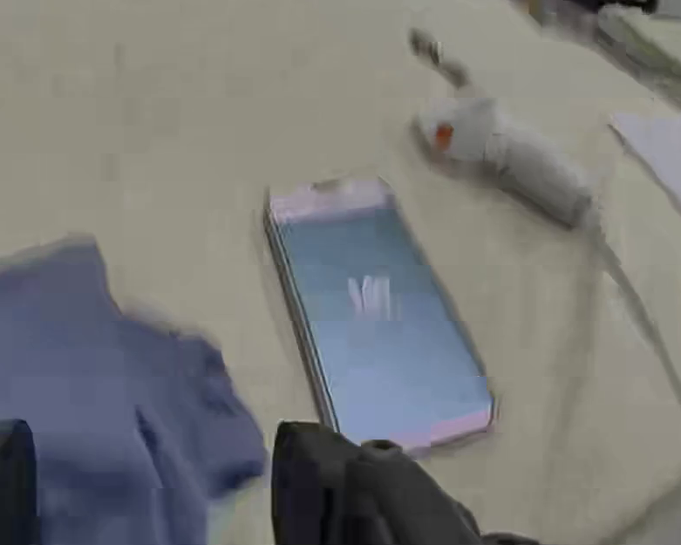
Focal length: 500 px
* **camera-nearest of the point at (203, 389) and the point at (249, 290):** the point at (203, 389)
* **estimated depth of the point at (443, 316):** 244 mm
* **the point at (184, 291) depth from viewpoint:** 237 mm
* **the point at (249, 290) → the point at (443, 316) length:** 96 mm
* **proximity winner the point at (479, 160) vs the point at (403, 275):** the point at (403, 275)
